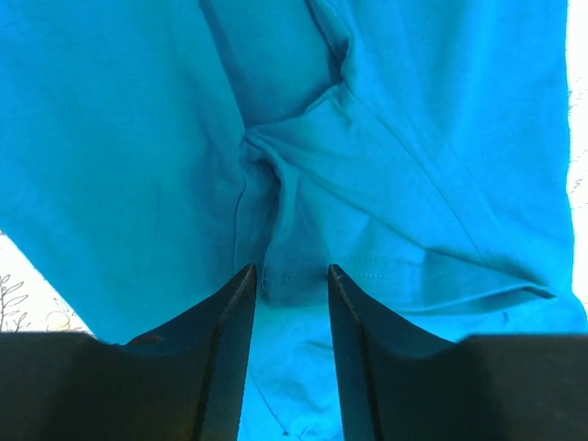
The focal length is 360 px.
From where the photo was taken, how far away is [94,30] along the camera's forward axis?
0.105 meters

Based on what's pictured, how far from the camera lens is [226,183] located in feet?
0.433

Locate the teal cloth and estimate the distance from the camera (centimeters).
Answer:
[412,137], 14.1 centimeters

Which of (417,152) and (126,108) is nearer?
(126,108)

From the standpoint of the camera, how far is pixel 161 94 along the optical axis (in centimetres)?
11.7

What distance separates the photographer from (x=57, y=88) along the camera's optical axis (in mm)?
109

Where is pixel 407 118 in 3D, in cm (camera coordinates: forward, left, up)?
(13.7, -4.3, 4.1)

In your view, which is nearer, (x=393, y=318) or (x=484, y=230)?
(x=393, y=318)

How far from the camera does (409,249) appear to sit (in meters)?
0.165

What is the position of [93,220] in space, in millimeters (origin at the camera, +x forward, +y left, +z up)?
(131, 73, 2)

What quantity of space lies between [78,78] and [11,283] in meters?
0.088

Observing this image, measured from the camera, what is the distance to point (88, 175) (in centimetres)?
12.4

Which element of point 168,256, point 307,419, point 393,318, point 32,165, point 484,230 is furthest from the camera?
point 307,419

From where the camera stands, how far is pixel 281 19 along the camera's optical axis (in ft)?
0.380

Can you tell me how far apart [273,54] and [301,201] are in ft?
0.175

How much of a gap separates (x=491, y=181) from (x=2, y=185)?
0.190 m

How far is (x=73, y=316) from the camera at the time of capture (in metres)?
0.154
